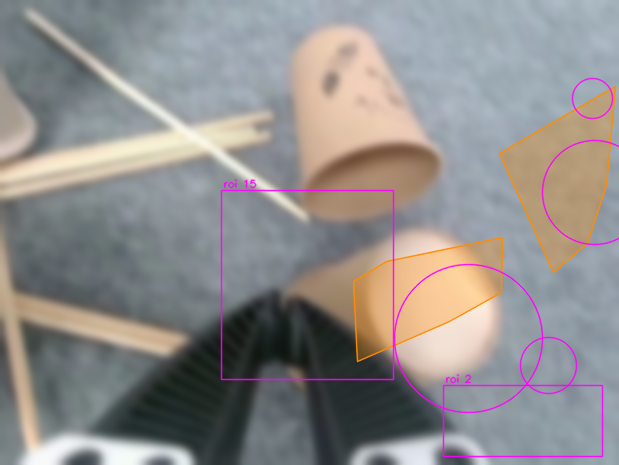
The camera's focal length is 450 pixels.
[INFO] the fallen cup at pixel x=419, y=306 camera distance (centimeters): 15.9
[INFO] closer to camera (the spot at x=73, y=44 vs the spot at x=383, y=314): spot at x=383, y=314
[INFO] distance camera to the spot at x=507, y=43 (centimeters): 35.1
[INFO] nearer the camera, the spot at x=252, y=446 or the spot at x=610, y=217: spot at x=252, y=446
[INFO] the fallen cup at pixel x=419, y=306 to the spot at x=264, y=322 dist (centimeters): 6.2
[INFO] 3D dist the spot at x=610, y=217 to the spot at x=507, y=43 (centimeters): 15.2
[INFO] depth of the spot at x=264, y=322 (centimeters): 12.2
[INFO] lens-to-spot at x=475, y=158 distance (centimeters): 30.1
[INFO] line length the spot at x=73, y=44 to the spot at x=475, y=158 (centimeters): 25.0
